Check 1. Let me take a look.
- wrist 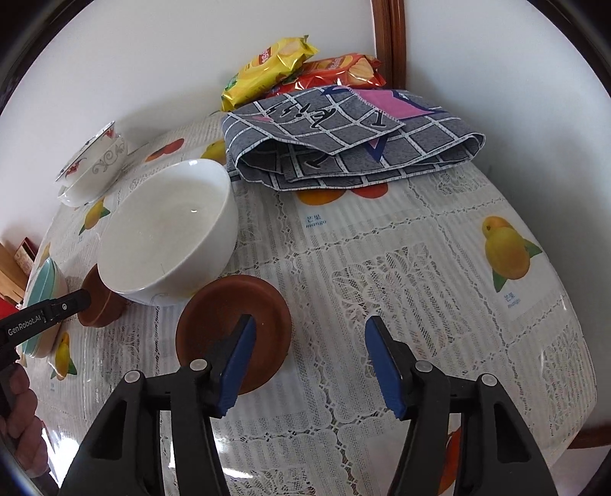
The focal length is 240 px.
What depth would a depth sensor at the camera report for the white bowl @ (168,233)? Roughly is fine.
The camera is 18cm from the white bowl @ (168,233).
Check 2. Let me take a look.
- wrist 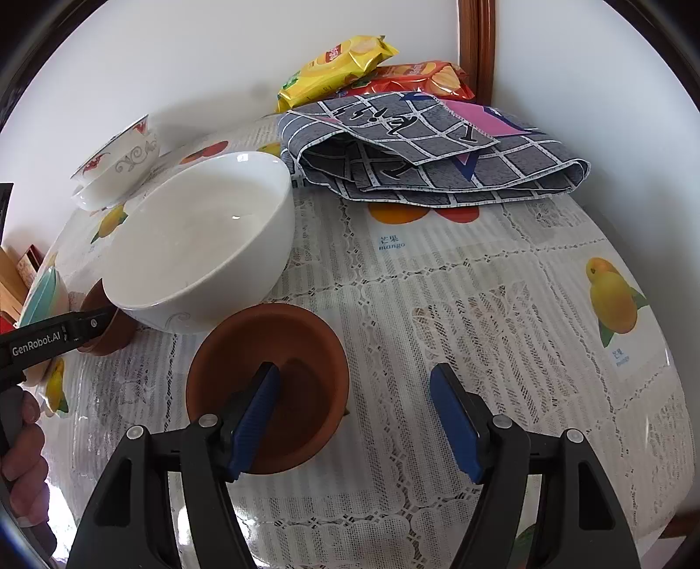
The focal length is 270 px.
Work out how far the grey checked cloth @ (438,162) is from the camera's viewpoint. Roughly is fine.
Somewhere near 18cm.
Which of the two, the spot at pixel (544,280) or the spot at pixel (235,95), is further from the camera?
The more distant is the spot at pixel (235,95).
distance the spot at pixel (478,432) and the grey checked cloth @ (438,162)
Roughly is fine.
That's roughly 19cm.
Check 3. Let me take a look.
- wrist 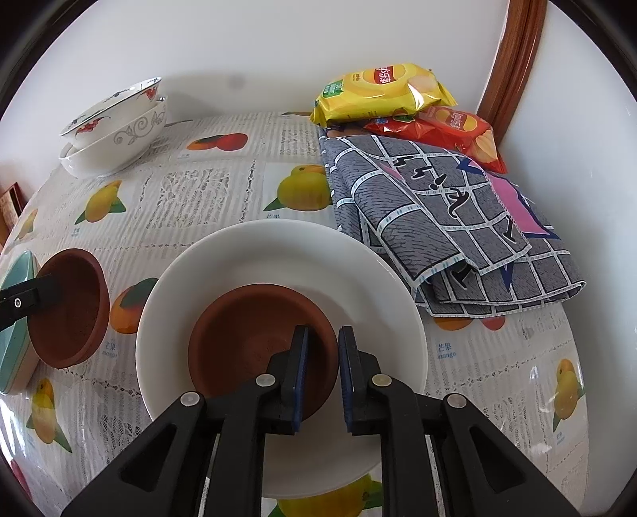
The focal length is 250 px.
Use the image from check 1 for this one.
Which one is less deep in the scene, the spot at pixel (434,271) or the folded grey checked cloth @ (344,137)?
The spot at pixel (434,271), I think.
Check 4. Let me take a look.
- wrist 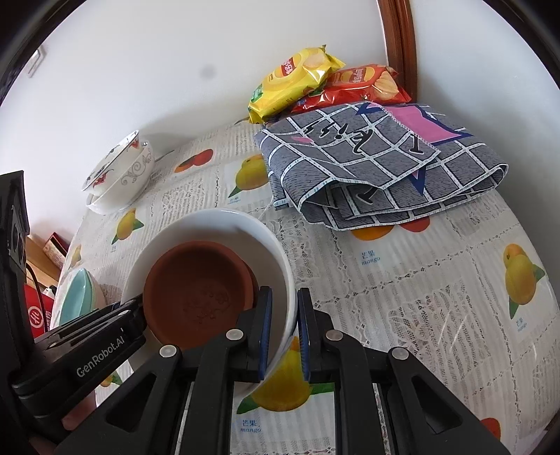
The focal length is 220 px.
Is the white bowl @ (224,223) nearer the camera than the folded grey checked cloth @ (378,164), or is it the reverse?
Pretty sure it's the white bowl.
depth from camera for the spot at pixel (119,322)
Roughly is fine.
It's about 9cm away.
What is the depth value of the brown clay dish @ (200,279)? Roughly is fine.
The depth is 13cm.
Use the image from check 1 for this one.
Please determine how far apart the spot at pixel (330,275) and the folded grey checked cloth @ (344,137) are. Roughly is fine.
My estimate is 14cm.
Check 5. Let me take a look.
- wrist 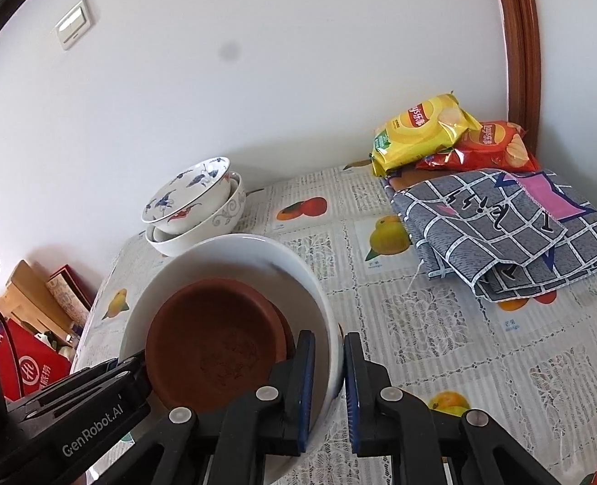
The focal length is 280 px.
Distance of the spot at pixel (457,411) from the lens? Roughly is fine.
Somewhere near 17cm.
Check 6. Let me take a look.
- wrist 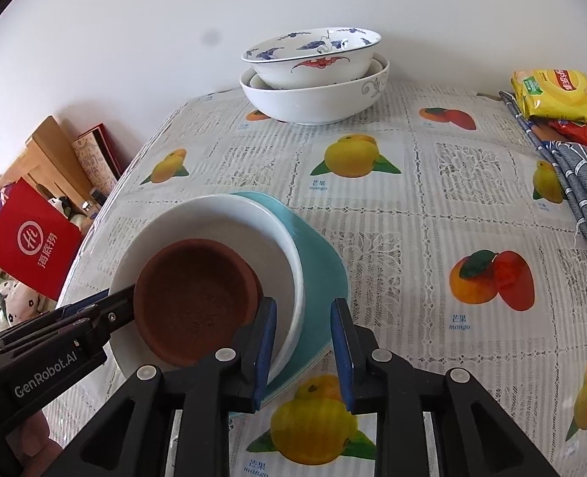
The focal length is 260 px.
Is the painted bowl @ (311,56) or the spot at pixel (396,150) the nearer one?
the painted bowl @ (311,56)
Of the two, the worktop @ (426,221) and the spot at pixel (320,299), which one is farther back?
I think the worktop @ (426,221).
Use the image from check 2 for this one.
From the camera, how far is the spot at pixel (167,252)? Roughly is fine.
Roughly 15cm.
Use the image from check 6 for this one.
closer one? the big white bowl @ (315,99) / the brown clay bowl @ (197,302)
That's the brown clay bowl.
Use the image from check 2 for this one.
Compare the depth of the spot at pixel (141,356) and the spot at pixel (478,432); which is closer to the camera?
The spot at pixel (478,432), by the look of it.
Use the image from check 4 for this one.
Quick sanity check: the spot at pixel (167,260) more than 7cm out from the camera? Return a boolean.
True
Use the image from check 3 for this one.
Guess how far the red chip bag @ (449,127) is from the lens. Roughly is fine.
Roughly 25cm.
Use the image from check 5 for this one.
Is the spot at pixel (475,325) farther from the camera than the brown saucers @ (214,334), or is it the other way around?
My answer is the spot at pixel (475,325).
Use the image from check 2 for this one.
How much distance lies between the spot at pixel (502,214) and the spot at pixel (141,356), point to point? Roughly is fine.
roughly 28cm
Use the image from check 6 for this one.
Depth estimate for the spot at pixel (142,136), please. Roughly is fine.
It's 56cm away.
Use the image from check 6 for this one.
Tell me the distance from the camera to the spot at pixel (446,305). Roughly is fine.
16cm or so.
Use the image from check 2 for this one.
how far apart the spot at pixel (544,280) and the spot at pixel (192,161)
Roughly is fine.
I get 44cm.
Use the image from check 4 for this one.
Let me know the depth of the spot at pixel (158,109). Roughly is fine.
It's roughly 36cm from the lens.
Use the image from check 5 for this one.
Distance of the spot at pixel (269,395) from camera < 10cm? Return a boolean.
True
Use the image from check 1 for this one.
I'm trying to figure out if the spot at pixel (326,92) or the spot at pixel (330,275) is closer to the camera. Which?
The closer one is the spot at pixel (330,275).
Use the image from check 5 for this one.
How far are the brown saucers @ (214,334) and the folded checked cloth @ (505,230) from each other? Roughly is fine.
Approximately 31cm.
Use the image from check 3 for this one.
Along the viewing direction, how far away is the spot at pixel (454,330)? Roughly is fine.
Roughly 16cm from the viewpoint.
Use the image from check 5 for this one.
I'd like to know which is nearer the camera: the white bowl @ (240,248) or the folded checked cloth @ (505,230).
The white bowl is closest.
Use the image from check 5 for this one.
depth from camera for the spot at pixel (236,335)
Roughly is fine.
Maybe 13cm.
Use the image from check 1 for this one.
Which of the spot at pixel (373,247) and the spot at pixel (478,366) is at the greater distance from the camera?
the spot at pixel (373,247)
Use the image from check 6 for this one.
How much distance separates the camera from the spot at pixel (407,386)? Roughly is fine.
The depth is 6cm.
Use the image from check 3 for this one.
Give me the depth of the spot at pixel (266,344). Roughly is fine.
12cm, roughly.
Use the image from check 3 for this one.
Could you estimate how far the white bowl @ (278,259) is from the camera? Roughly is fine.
I'd say 13cm.
